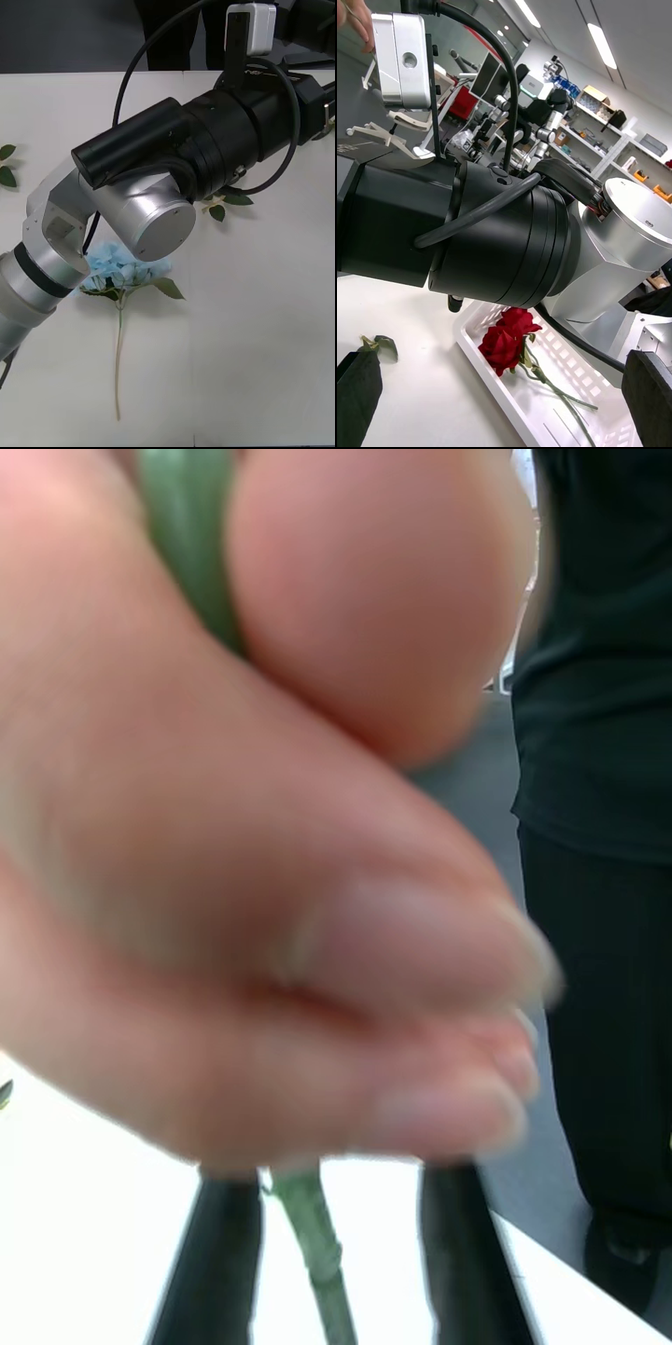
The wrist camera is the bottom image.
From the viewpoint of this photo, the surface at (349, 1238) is 36.7 centimetres away.
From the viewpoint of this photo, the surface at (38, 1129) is 49.9 centimetres away.
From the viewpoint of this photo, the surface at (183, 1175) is 43.0 centimetres away.
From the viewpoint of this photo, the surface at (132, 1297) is 36.5 centimetres away.
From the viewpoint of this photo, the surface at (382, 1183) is 39.2 centimetres away.
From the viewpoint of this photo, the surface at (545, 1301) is 31.5 centimetres away.
